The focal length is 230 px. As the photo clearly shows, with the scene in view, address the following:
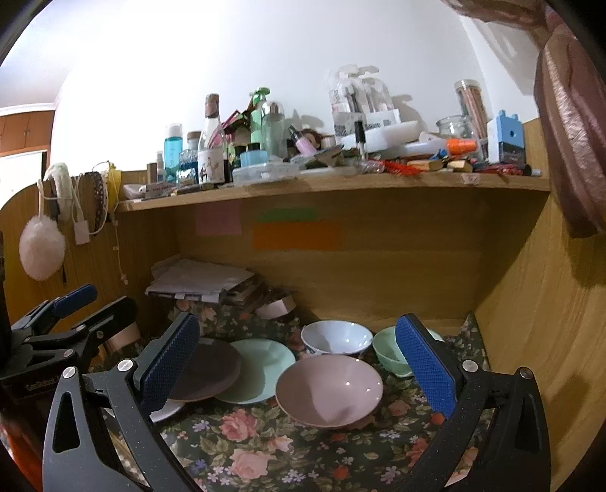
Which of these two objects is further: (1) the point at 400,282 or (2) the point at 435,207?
(1) the point at 400,282

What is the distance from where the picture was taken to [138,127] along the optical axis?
2.001 feet

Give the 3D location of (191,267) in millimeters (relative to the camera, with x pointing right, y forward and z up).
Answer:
(-272, 563, -43)

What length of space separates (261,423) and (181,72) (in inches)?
35.80

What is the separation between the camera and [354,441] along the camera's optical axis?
23.7cm

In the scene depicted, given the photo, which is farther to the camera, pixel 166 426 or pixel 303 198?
pixel 303 198

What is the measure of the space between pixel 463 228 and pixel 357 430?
41.5 centimetres

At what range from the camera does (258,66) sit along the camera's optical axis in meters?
0.44

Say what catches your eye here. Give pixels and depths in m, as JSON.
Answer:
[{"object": "brown plate", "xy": [208, 371], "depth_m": 0.397}, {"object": "pink bowl", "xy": [330, 390], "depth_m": 0.343}]

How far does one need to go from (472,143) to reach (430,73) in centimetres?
28.4

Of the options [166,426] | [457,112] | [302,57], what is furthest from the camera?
[302,57]

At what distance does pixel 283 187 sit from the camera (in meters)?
0.27

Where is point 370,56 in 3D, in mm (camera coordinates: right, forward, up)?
(160, 359, 426)

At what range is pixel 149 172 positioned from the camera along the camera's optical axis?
1.267ft

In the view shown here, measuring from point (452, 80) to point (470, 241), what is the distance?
352 mm

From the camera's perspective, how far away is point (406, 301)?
468 millimetres

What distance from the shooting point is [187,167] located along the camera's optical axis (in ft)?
1.16

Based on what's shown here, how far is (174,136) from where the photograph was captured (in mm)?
425
